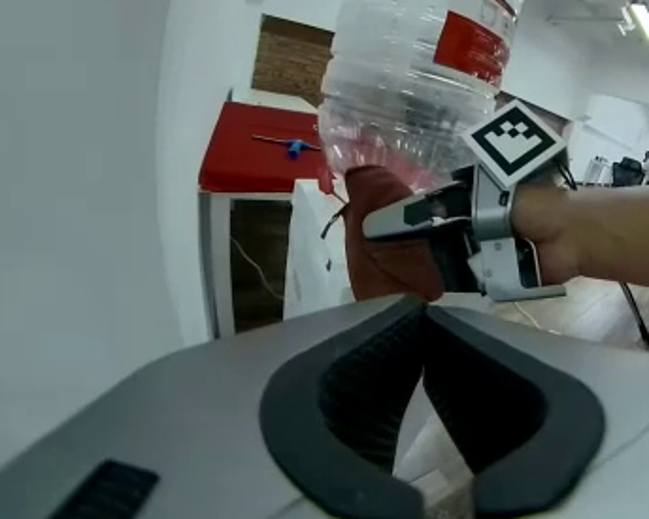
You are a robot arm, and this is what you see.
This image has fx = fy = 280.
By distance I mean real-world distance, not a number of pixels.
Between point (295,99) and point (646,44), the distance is five hundred twenty-six centimetres.
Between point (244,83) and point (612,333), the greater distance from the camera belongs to point (244,83).
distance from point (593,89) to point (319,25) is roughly four hundred sixty-eight centimetres
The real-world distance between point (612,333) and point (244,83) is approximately three hundred thirty-six centimetres.
